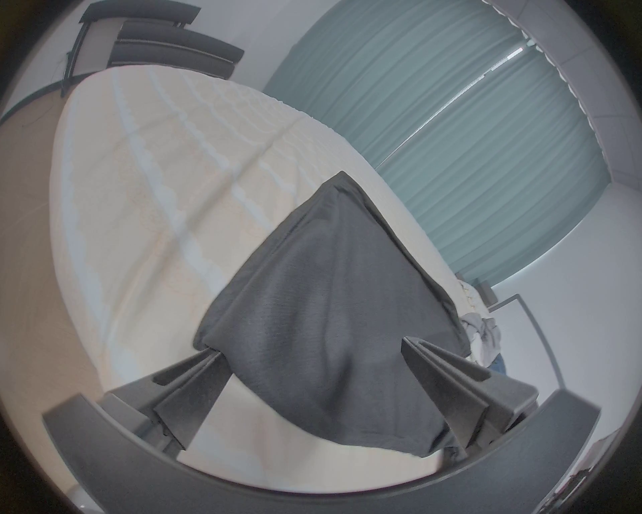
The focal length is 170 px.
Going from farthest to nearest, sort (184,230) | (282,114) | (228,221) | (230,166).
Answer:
(282,114), (230,166), (228,221), (184,230)

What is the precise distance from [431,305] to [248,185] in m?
0.432

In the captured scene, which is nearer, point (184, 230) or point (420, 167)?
point (184, 230)

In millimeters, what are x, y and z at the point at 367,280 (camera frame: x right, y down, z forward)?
(63, 31, 221)

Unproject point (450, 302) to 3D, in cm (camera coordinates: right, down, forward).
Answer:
(37.7, 13.1, 42.2)

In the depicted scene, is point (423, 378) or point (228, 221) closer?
point (423, 378)

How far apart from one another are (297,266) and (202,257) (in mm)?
77

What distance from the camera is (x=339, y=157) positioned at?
55.8cm

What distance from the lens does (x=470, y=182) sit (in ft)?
3.709

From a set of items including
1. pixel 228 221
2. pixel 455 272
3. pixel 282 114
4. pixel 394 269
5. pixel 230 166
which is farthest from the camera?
pixel 455 272

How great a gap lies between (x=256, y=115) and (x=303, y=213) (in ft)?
1.017

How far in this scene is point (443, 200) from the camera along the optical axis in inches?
51.71

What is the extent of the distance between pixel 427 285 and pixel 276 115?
62.0 centimetres

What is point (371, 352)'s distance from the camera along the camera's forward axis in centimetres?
15.9

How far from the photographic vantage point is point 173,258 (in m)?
0.093

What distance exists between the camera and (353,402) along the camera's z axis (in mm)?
116

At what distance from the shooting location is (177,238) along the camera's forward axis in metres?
0.101

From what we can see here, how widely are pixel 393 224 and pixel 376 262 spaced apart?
30.3 cm

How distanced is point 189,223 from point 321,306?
128 millimetres

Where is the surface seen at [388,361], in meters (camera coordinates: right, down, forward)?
(0.076, 0.115, 0.167)

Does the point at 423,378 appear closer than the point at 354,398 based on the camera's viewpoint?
Yes

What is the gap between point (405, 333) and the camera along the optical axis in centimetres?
21.9

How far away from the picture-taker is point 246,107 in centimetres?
30.3
